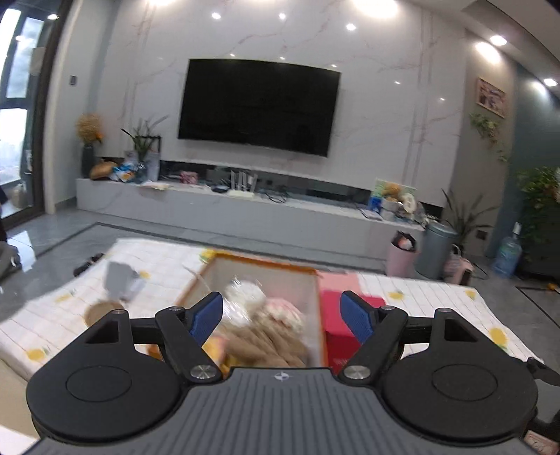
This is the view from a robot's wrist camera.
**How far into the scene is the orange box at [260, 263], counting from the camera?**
528 millimeters

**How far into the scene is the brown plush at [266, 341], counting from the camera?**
346 millimeters

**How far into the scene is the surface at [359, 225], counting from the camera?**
1873 millimeters

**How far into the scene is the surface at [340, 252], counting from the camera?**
1948 millimeters

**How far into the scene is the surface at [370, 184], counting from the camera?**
2022 millimeters

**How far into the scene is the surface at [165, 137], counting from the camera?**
1953 millimeters

